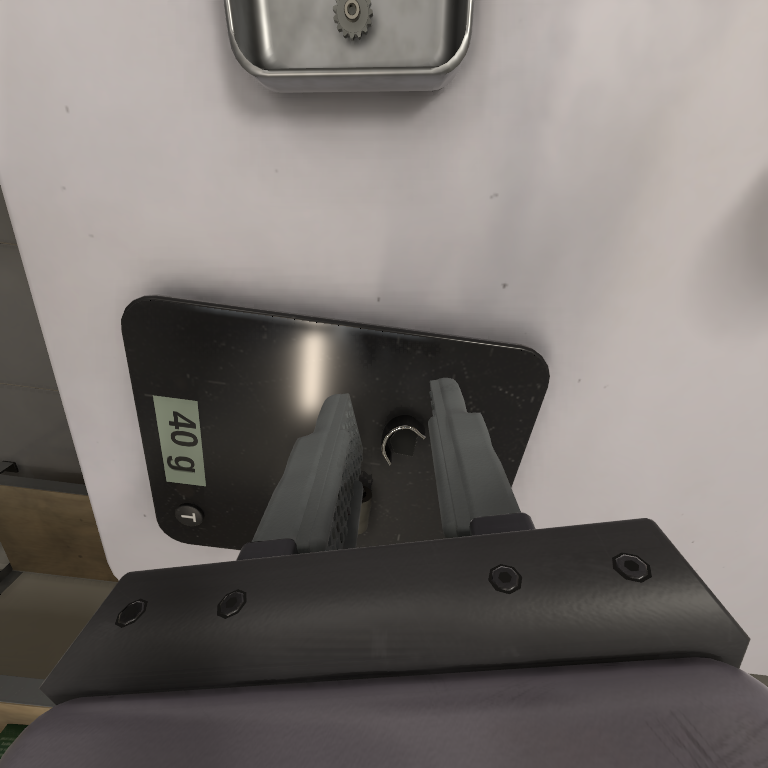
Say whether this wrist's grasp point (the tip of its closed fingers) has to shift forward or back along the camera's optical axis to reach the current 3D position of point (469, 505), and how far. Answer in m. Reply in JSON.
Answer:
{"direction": "back", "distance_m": 0.071}

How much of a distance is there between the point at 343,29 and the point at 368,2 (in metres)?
0.012

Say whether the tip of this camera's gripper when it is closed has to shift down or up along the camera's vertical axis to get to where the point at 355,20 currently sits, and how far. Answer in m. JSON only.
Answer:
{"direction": "up", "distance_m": 0.150}

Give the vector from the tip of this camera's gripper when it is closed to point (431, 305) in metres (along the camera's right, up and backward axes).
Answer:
(0.020, 0.054, -0.041)

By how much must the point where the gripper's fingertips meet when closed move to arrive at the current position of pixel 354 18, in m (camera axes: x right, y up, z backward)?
(-0.015, 0.150, 0.014)

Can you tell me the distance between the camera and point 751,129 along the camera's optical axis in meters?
0.157

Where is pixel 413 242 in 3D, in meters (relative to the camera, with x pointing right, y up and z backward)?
(0.014, 0.069, -0.180)

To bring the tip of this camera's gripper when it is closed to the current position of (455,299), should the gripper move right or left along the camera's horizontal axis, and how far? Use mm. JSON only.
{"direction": "right", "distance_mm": 32}

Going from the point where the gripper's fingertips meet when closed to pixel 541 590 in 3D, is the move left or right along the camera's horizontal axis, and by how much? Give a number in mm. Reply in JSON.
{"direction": "right", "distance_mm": 18}

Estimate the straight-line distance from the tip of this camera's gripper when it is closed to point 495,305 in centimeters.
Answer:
8.6

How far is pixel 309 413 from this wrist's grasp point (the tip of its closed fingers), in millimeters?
68

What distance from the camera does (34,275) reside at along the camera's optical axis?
19.3 cm

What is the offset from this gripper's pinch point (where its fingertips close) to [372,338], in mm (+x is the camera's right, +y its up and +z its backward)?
(-10, 36, -31)

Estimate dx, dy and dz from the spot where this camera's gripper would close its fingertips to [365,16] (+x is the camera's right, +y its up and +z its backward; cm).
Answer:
(-1.1, 15.2, 1.3)

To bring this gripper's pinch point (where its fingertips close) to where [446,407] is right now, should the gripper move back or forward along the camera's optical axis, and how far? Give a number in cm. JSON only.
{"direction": "back", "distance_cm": 3.0}

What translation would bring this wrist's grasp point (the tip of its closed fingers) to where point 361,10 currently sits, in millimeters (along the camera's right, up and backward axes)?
(-13, 153, 13)

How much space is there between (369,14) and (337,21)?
0.012 m

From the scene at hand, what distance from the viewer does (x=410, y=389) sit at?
0.640ft

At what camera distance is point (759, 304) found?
0.188 m
